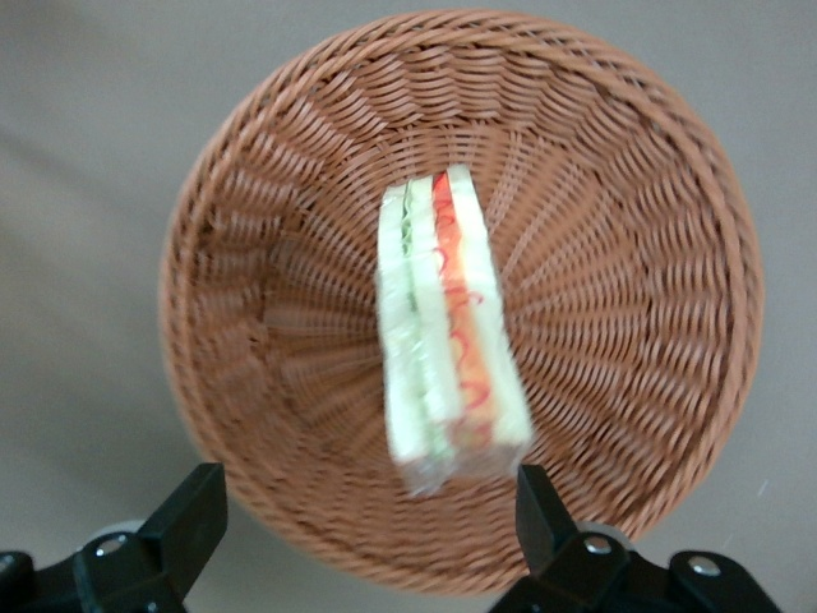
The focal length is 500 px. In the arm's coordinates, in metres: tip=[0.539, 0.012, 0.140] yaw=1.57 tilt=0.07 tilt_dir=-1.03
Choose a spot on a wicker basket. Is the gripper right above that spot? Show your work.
Wicker basket: pixel (626, 245)
Going straight down, the gripper lands at: (405, 352)
Gap right in the image ≈ 0.122 m
Gap up in the image ≈ 0.065 m
Image right, in the arm's axes = (cos(yaw), sin(yaw)) = (cos(1.57), sin(1.57)) = (0.001, 1.000)
Image up, in the arm's axes = (-sin(yaw), cos(yaw)) = (-1.000, 0.001)
Move = gap right · image right + gap up · image up = 0.122 · (0.001, 1.000) + 0.065 · (-1.000, 0.001) = (-0.065, 0.122) m
Target = tip + move = (0.539, 0.012) + (-0.065, 0.122) = (0.474, 0.134) m
Distance to move = √((-0.065)² + 0.122²) = 0.138 m
Lined up (within 0.02 m)? 0.138 ≥ 0.02, so no
